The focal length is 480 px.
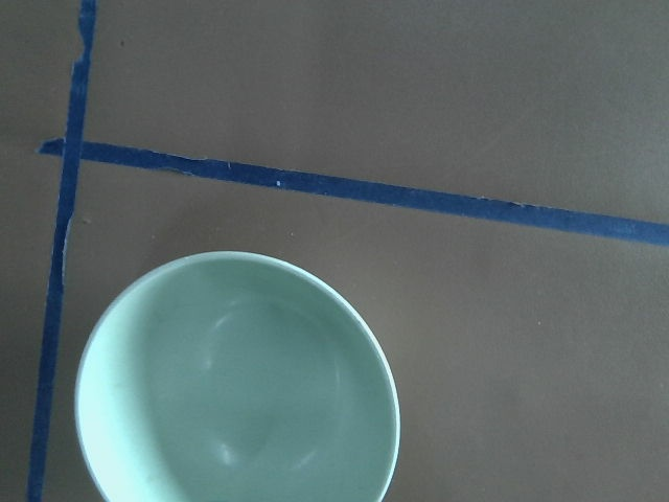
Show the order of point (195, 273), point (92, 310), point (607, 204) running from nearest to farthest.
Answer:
1. point (195, 273)
2. point (607, 204)
3. point (92, 310)

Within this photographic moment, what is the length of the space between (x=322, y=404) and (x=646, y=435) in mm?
156

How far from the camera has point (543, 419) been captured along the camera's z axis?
23.5cm

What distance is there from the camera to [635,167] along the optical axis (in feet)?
0.733

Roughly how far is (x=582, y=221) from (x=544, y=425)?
0.330 feet

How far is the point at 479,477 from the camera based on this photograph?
24.1 cm

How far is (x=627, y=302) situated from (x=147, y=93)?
0.843 feet

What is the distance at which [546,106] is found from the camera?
0.742 ft

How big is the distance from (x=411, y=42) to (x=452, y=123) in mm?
44

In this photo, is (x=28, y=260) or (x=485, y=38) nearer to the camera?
(x=485, y=38)

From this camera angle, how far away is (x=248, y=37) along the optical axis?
0.240 meters

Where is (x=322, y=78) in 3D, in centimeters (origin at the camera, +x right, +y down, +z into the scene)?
(-0.7, -8.4, 23.7)

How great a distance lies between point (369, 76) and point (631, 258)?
0.151 metres

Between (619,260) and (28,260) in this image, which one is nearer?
(619,260)

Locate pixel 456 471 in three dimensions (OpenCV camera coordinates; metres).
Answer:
(0.060, 0.111, 0.242)

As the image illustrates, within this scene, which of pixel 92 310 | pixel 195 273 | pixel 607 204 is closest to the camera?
pixel 195 273

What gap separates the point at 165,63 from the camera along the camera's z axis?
24.5 centimetres

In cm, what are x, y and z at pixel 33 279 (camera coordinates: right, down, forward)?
(-16.3, 1.6, 26.1)

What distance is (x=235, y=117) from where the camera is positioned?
243mm

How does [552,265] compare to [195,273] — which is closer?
[195,273]

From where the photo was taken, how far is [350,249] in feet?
0.790

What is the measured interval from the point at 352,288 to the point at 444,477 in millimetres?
106

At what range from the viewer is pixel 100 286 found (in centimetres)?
25.7
